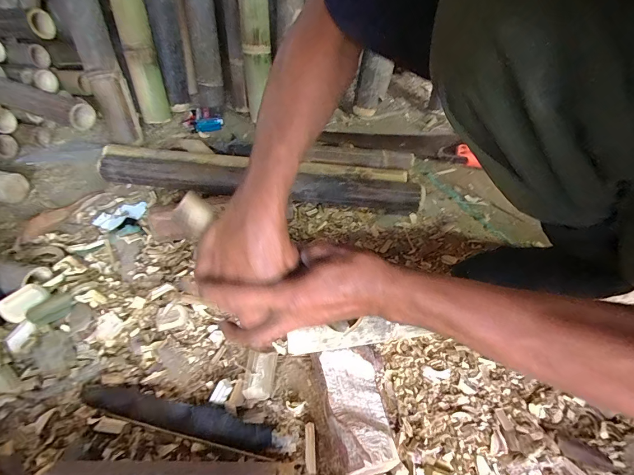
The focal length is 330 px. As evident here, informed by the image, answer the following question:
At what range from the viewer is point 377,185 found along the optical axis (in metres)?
0.646

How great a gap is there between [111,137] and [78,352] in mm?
522

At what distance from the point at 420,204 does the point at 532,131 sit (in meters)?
0.430

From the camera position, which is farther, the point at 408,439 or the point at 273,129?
the point at 408,439

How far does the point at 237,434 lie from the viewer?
1.277 ft

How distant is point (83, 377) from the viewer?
0.446m

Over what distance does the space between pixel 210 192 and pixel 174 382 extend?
1.241 feet

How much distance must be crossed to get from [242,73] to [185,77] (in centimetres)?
16.5

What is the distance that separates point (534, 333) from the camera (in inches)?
9.34

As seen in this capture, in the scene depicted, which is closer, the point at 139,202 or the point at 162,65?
the point at 139,202

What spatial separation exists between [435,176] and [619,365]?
0.594 metres

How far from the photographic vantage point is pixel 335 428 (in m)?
0.378

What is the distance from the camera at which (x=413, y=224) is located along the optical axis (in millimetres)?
654

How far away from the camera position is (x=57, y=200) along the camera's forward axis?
682 mm

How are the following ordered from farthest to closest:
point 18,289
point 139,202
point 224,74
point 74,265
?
1. point 224,74
2. point 139,202
3. point 74,265
4. point 18,289

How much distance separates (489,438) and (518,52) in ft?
1.410

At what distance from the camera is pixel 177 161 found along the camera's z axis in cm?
68.5

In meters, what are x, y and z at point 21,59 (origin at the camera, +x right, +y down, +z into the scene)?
(-0.711, -0.427, 0.789)

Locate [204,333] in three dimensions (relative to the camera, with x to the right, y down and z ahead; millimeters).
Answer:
(-170, 145, 494)

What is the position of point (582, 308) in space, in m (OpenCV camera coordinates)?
(0.197, 0.052, 0.243)

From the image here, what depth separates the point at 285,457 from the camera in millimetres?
394

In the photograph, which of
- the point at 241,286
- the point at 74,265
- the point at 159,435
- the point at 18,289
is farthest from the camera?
the point at 74,265

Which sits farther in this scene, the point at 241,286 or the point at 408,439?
the point at 408,439
